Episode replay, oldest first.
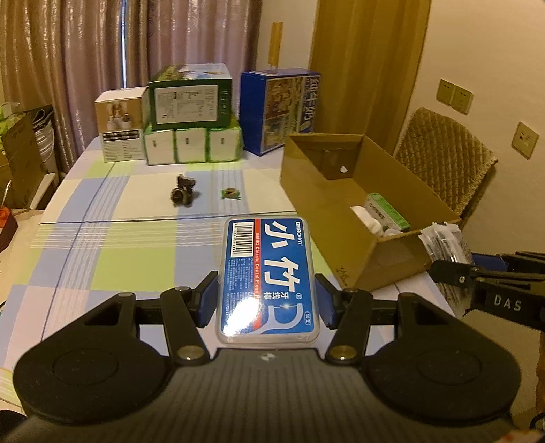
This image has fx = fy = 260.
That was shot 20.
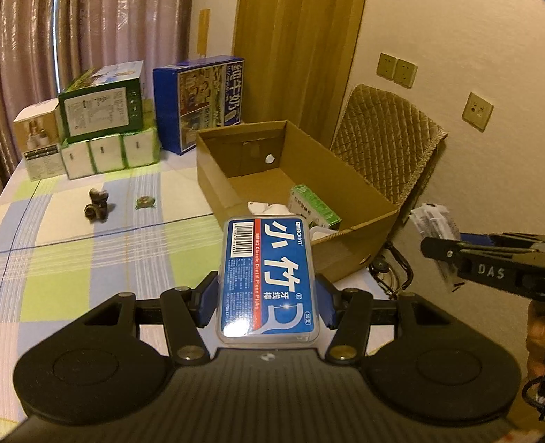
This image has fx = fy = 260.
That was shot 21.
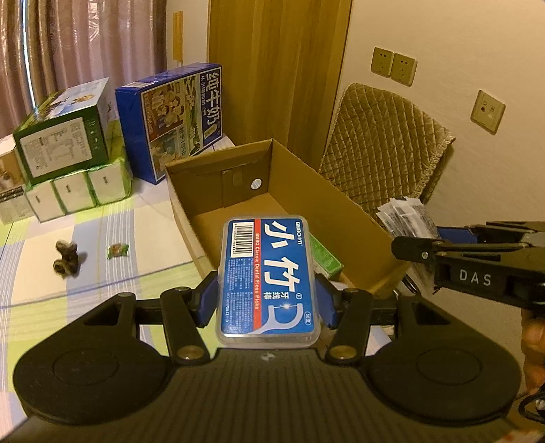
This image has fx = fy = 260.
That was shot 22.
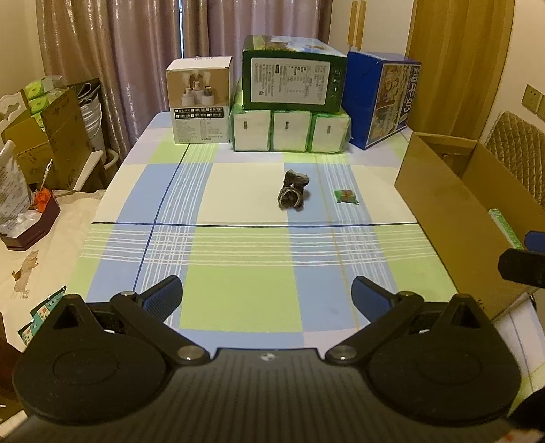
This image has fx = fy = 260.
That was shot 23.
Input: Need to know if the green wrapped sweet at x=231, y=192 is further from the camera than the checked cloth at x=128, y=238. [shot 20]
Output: yep
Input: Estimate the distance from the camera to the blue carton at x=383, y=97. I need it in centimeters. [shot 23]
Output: about 51.5cm
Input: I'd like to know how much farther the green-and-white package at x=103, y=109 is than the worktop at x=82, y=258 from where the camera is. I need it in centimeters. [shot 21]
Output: about 7.9cm
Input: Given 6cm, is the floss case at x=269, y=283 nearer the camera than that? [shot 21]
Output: nope
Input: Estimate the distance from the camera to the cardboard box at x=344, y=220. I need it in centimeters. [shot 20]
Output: about 37.0cm
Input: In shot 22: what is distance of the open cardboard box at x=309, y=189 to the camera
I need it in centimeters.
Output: about 43.5cm
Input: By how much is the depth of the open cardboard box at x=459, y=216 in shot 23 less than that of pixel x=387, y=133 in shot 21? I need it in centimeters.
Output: 47.0cm
